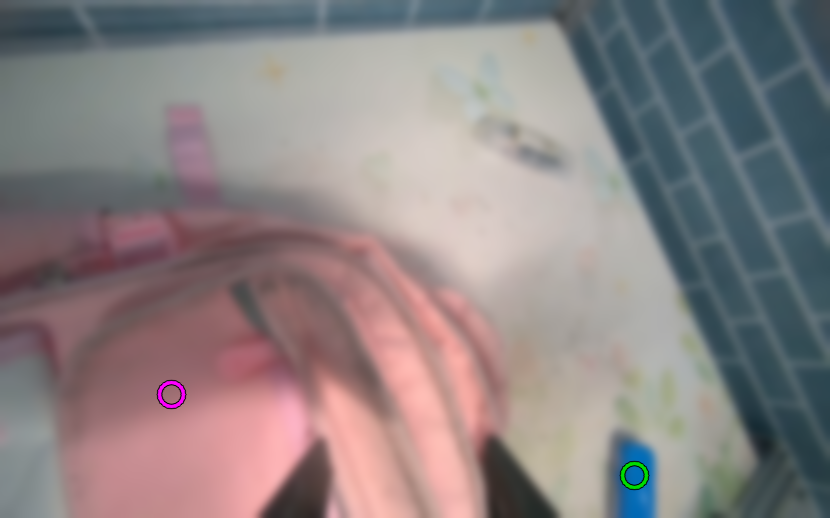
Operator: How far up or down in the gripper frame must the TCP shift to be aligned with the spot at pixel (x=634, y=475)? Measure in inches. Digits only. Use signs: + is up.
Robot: -9.5
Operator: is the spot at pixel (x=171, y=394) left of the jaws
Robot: Yep
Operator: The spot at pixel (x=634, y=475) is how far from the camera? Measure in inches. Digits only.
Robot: 13.0
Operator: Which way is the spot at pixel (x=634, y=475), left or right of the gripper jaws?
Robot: right
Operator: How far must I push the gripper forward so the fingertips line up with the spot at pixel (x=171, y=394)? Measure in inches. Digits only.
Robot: 1.9
